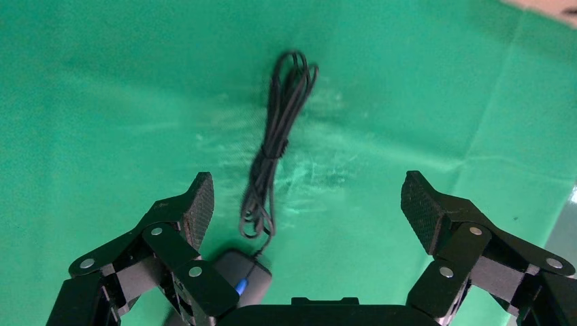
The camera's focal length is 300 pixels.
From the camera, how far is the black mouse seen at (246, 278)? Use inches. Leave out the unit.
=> 9.3
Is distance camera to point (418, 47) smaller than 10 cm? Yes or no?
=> No.
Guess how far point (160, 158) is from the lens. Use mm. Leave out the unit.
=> 206
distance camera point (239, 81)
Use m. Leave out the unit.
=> 0.203
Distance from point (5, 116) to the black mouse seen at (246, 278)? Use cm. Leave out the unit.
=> 19.0
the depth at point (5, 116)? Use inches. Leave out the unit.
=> 6.9
